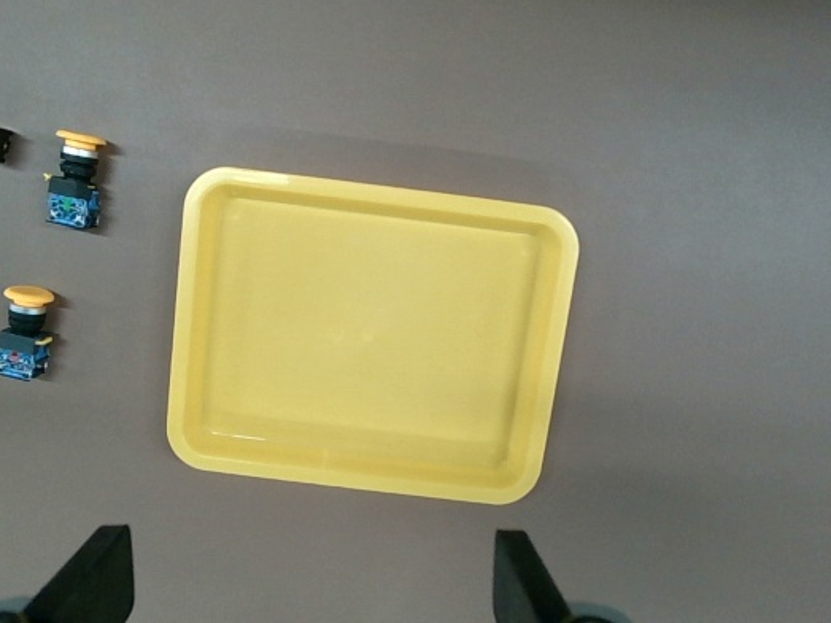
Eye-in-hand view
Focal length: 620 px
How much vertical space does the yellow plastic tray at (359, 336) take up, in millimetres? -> I'd say 26 mm.
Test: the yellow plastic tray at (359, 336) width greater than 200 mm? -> Yes
